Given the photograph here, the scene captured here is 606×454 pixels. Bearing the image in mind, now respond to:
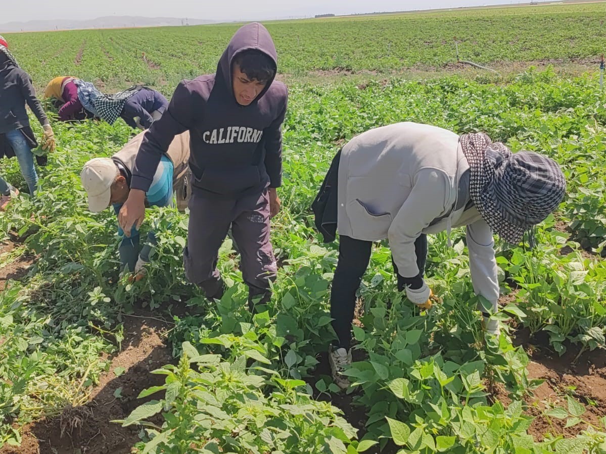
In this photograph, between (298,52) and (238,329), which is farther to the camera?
(298,52)

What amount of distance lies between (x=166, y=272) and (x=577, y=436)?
2.27m

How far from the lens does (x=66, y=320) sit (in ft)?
9.39

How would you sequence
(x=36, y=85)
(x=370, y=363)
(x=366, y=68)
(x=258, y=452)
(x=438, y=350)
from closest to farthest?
(x=258, y=452), (x=370, y=363), (x=438, y=350), (x=36, y=85), (x=366, y=68)

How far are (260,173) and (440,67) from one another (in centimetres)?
1691

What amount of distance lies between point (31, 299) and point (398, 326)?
7.73 ft

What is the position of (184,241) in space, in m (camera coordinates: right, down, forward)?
(-0.70, 0.08, 2.84)

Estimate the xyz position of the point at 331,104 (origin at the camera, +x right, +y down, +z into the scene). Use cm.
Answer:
(46, -203, 812)

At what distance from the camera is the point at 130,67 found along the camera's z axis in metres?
20.8

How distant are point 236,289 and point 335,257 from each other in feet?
2.05

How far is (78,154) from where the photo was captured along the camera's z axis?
4.44 metres

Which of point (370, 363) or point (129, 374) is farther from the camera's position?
point (129, 374)

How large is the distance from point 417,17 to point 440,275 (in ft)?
183

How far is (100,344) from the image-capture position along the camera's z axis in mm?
2607

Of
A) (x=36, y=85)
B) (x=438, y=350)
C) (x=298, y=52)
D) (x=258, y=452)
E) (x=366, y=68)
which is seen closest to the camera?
(x=258, y=452)

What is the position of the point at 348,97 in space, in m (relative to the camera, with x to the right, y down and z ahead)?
(0.88, -2.54, 9.62)

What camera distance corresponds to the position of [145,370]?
251cm

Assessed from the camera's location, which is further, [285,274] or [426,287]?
[285,274]

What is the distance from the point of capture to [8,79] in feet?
13.2

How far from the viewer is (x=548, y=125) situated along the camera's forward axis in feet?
18.3

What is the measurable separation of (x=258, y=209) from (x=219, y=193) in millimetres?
251

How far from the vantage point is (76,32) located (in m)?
57.6

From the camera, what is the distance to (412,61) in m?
19.2
